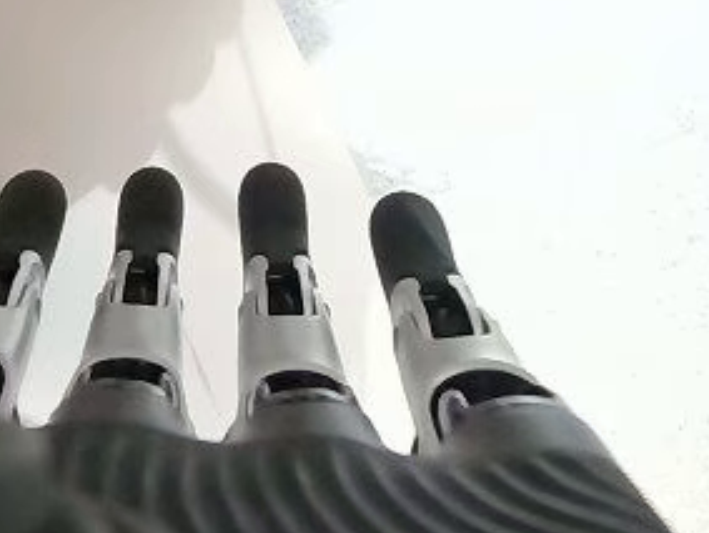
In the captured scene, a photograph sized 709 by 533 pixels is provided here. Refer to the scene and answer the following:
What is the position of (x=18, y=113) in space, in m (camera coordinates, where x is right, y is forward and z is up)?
(-0.079, 0.163, 0.036)

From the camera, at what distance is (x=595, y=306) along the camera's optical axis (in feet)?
2.040

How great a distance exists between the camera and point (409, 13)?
0.534 metres

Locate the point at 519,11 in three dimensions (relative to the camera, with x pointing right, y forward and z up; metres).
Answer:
(0.106, 0.532, 0.171)

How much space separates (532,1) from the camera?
0.529 m

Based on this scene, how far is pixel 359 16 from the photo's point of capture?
0.536 m

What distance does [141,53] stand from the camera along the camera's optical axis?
24.8 centimetres

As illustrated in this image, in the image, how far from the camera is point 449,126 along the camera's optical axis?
1.860 feet

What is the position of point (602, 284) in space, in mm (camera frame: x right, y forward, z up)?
(173, 614, -11)

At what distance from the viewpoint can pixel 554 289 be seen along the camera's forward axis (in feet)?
2.026

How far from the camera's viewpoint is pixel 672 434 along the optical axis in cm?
65.9

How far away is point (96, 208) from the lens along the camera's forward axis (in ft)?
0.610
